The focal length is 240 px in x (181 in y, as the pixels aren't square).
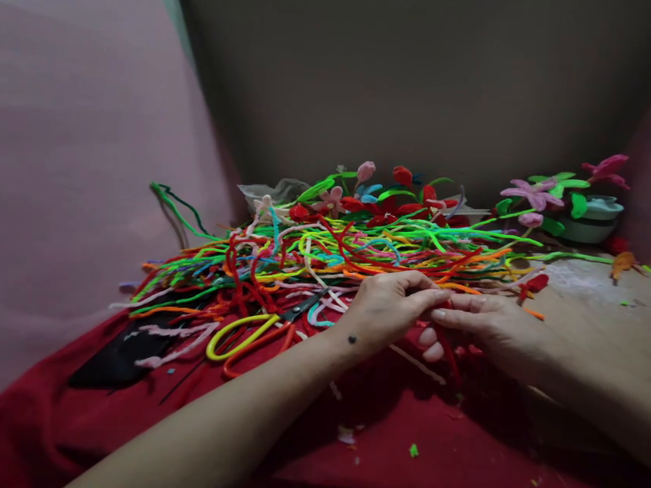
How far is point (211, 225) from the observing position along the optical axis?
0.52 m

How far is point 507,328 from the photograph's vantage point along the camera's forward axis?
0.564 ft

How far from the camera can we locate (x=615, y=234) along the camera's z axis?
1.123ft

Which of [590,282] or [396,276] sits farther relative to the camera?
[590,282]

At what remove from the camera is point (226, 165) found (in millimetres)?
556

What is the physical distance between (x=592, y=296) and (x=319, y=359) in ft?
1.20

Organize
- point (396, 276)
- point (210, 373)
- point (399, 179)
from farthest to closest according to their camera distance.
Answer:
1. point (399, 179)
2. point (210, 373)
3. point (396, 276)

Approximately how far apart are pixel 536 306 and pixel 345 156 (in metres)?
0.57

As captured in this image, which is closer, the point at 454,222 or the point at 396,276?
the point at 396,276

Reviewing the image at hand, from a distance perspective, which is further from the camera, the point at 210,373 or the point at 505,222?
the point at 505,222

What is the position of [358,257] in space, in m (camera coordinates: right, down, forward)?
(0.053, 0.026, 0.379)

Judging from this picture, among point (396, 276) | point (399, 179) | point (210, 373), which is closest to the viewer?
point (396, 276)

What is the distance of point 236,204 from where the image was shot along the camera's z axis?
0.59 m

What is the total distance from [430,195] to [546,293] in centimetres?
25.7

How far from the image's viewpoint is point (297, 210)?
0.43m

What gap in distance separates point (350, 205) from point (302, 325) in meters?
0.25

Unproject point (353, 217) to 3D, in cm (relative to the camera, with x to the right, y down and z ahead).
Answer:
(5.8, -7.0, 47.4)

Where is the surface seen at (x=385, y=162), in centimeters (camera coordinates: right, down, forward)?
(14.9, -26.9, 57.6)

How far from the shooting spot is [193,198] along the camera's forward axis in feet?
1.56

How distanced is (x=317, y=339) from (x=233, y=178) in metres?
0.51

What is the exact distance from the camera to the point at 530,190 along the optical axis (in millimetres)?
353

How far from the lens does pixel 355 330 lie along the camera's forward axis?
0.631 feet

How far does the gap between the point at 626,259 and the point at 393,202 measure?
39.1cm
